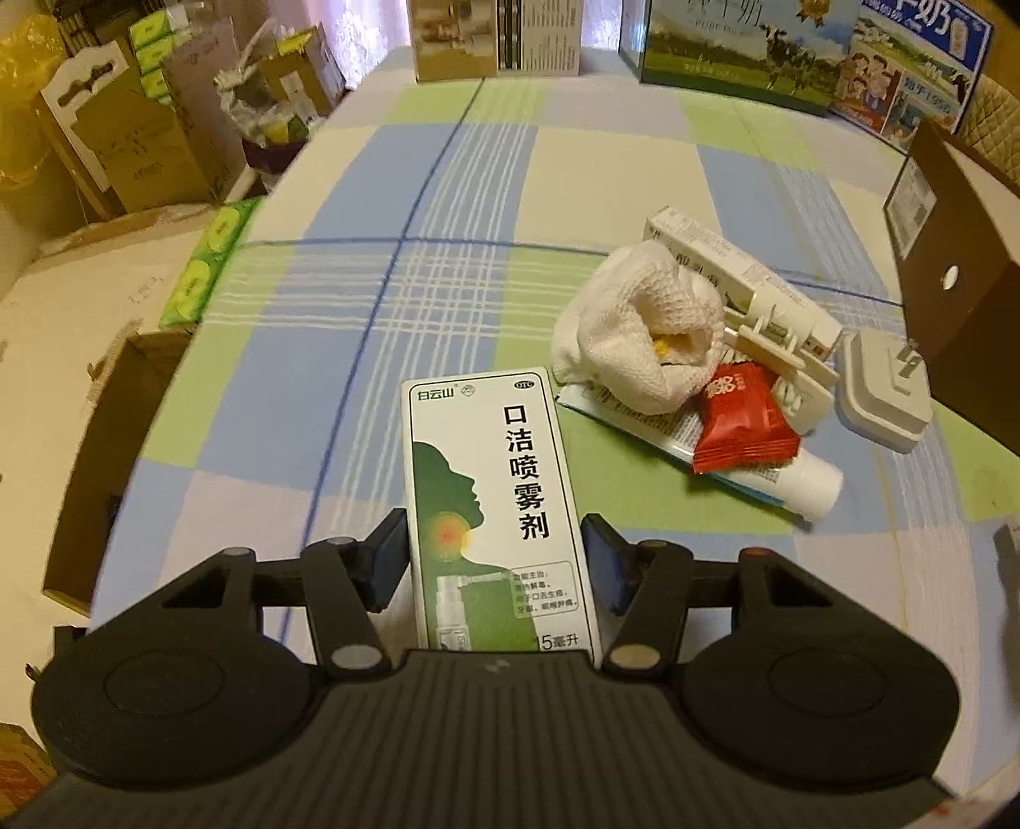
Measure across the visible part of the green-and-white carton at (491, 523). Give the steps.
Physical size ≈ 5.1 cm
Opposite edges: (411, 532), (575, 515)
Size in pixels = √((575 - 411)² + (532 - 515)²) = 165 px
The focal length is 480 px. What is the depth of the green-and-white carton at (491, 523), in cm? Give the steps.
Depth = focal length × physical size / size in pixels = 480 × 5.1 / 165 = 14.8 cm
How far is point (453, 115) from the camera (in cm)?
38.6
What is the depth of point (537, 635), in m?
0.127
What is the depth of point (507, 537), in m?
0.141
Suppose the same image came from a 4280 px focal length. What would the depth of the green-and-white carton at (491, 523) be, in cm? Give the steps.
Depth = focal length × physical size / size in pixels = 4280 × 5.1 / 165 = 132.3 cm
